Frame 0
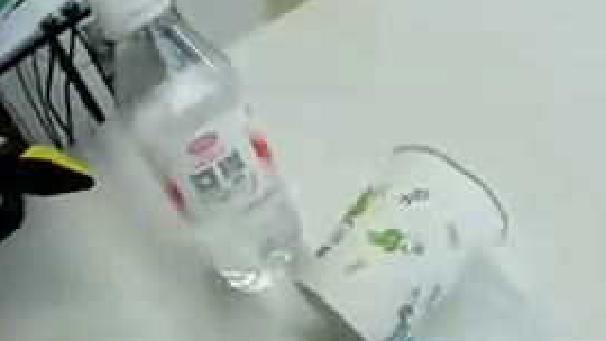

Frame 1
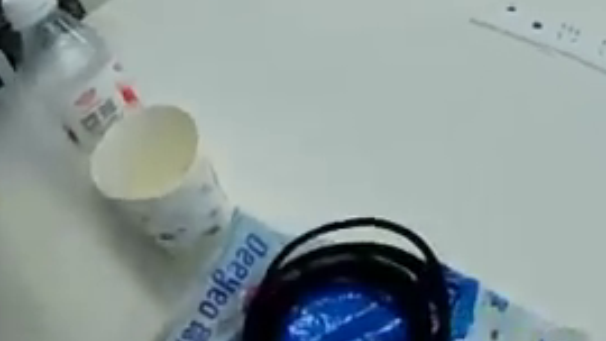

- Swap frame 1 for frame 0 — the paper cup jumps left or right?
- Right
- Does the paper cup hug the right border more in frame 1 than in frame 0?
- No
